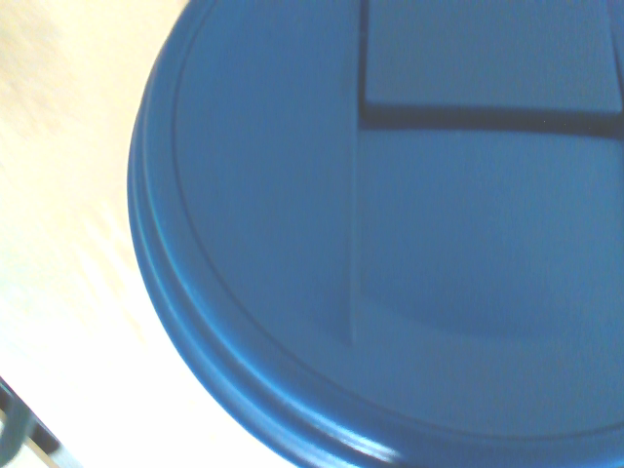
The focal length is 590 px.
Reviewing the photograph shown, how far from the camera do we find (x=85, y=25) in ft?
0.979

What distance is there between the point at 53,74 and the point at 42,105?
0.75 inches

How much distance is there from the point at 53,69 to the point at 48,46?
0.012m

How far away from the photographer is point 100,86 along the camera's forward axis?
0.314 metres

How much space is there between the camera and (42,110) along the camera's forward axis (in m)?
0.319

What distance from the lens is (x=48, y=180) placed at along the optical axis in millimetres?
342

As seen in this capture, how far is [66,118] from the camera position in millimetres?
323

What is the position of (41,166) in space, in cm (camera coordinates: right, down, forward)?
(-15.2, -3.9, 33.6)

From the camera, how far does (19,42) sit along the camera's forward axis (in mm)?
298

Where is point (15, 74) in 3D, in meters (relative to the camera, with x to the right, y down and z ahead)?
(-0.153, -0.083, 0.307)

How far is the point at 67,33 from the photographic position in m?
0.299

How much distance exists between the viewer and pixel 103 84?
314 millimetres
